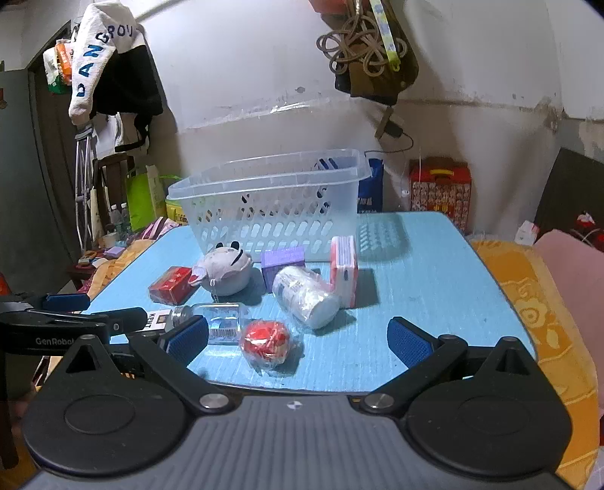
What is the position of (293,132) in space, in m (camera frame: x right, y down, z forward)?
(-0.023, -0.498, 1.082)

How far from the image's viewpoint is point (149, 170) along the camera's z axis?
1.127 meters

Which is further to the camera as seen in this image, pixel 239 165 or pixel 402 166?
pixel 402 166

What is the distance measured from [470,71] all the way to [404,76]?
401mm

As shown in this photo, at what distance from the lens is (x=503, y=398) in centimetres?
4.6

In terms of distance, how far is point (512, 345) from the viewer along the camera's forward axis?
0.070 m

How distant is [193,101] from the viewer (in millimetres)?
1094

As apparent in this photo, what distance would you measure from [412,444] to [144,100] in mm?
1388

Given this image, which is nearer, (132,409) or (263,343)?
(132,409)

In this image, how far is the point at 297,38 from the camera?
888 mm

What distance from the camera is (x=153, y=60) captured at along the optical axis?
1010 millimetres

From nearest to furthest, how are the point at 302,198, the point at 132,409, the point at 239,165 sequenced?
the point at 132,409, the point at 302,198, the point at 239,165

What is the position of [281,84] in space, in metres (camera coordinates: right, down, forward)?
(-0.070, -0.690, 0.998)

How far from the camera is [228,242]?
0.398 meters

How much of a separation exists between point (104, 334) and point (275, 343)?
13.5cm

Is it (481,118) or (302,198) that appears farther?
(481,118)

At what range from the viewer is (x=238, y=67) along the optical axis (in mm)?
989

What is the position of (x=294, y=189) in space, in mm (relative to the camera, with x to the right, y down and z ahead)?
(-5, -76, 331)

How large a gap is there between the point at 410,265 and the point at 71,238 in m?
2.723

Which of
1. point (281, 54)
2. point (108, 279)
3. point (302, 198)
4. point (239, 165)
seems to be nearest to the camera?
point (302, 198)

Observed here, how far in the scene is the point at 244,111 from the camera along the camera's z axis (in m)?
1.081

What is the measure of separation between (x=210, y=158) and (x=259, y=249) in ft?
3.247

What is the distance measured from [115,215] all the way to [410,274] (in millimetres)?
1545
